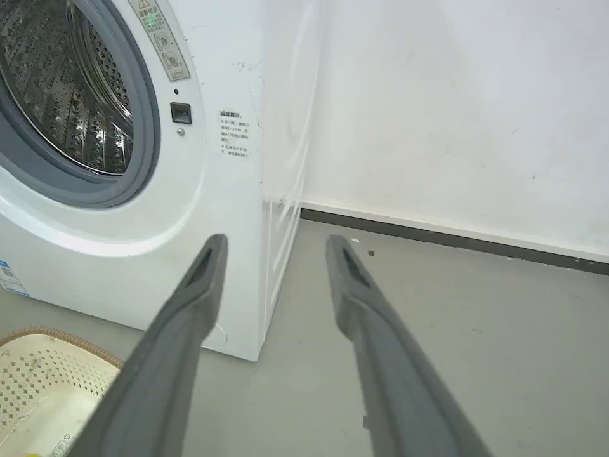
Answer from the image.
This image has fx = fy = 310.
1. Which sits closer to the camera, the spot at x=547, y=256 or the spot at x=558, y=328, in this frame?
spot at x=558, y=328
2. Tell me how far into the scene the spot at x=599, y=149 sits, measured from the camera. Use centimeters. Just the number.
76.3
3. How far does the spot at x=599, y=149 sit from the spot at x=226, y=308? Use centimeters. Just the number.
90.2
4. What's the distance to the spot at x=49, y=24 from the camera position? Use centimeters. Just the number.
54.2
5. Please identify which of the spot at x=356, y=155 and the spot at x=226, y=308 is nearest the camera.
spot at x=226, y=308
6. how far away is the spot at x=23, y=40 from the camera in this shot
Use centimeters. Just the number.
48.8
